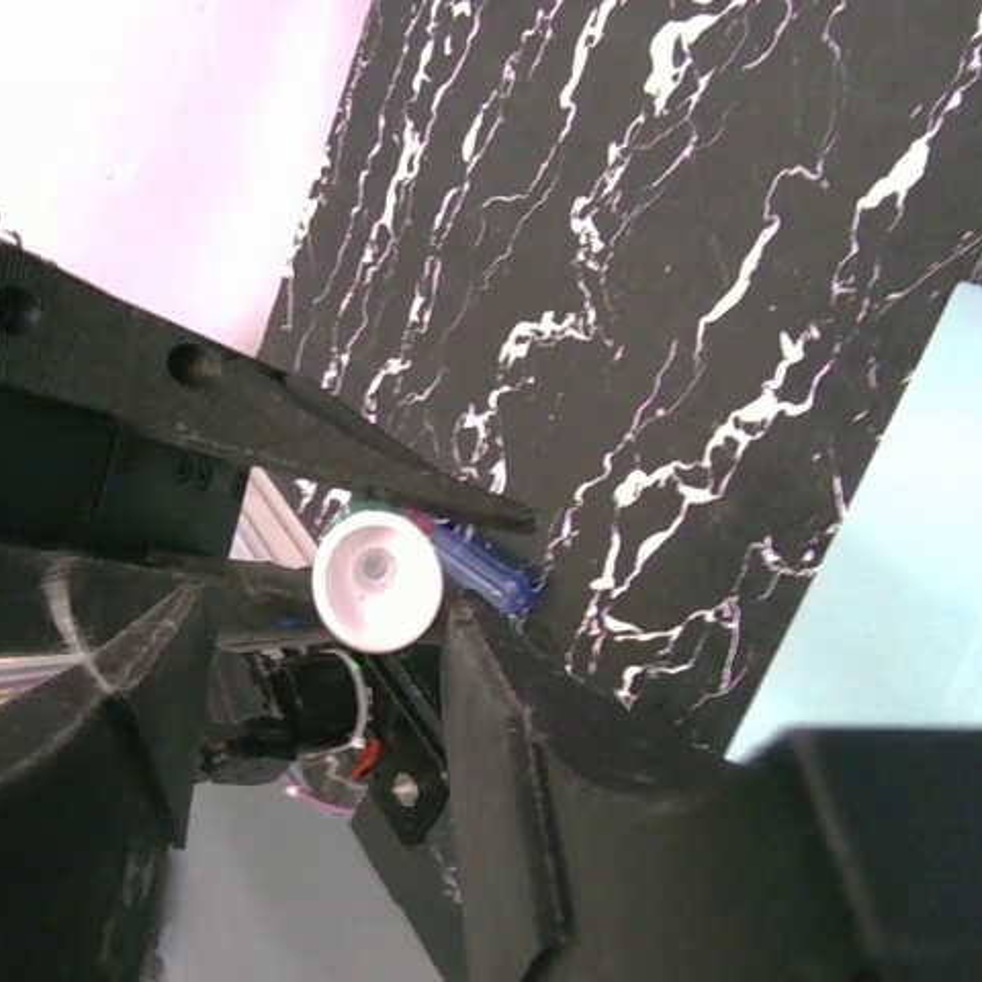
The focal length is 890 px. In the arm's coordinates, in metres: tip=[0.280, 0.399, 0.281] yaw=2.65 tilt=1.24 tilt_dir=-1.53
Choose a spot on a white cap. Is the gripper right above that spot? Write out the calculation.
White cap: at (377, 563)
Spot straight below the gripper: (971, 582)
Gap right in the image: about 0.010 m (as if seen from straight overhead; perspective puts the point's pixel left of the landing spot)
Gap up in the image: about 0.007 m
Image right, in the arm's axes = (cos(yaw), sin(yaw)) = (cos(2.65), sin(2.65)) = (-0.882, 0.472)
Image up, in the arm's axes = (-sin(yaw), cos(yaw)) = (-0.472, -0.882)
Move = gap right * image right + gap up * image up = 0.010 * (-0.882, 0.472) + 0.007 * (-0.472, -0.882) = (-0.012, -0.001) m
Target = tip + move = (0.280, 0.399) + (-0.012, -0.001) = (0.268, 0.398) m
Length of the move = sqrt((-0.012)^2 + (-0.001)^2) = 0.012 m
Lined up (within 0.02 m)? 0.012 < 0.02, so yes
